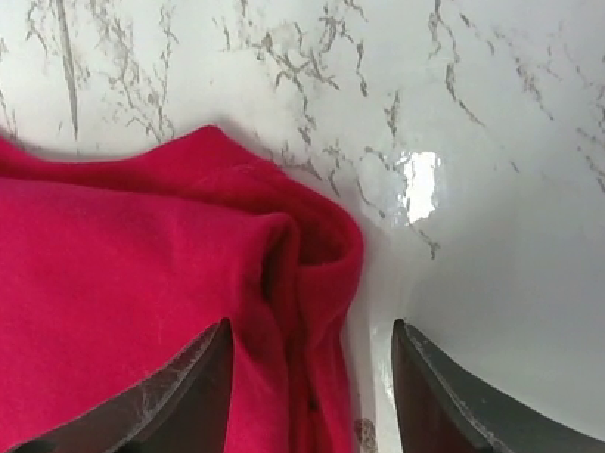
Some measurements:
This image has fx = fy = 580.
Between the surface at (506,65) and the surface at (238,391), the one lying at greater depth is the surface at (238,391).
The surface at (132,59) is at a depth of 18 cm.
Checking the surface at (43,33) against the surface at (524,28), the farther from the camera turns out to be the surface at (43,33).
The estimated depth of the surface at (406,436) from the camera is 13 cm.
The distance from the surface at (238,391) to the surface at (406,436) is 5 cm.
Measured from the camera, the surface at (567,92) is 12 cm away.
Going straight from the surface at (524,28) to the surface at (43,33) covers 16 cm.
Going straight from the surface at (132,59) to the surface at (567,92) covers 13 cm.
